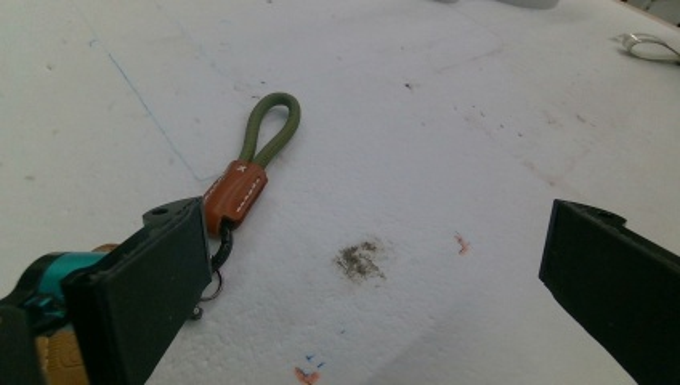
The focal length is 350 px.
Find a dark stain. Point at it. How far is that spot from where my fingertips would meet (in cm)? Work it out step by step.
Where the fingertips would meet: pixel (369, 215), depth ≈ 11.4 cm
Dark stain: pixel (355, 259), depth ≈ 16.4 cm
Ahead = object depth − fingertip depth = 16.4 − 11.4 = 5.0 cm
Right of the fingertips ≈ -0.3 cm
Down from the fingertips ≈ 2.4 cm
Straight-line distance = √(ahead² + right² + down²) = √(5.0² + (-0.3)² + 2.4²) = 5.6 cm
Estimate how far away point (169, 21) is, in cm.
26.5
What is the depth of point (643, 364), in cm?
6.8
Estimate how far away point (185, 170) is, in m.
0.18
